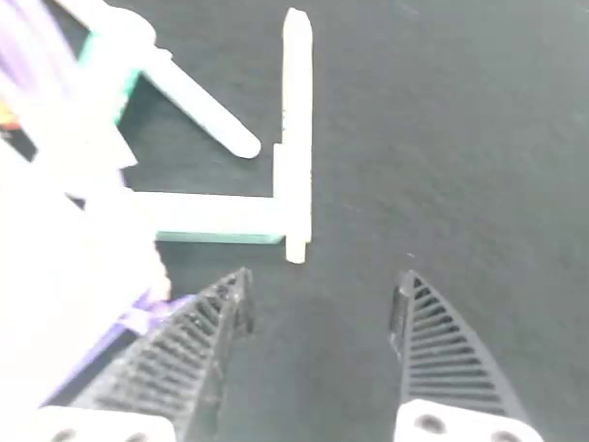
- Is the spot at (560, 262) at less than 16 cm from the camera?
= No
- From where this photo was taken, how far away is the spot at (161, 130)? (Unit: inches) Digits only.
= 8.0
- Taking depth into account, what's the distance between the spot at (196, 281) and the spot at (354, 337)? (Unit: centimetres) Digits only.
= 7.3
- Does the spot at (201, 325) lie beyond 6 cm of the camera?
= Yes
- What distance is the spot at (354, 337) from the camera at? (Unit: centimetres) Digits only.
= 19.5
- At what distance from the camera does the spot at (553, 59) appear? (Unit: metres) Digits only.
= 0.287
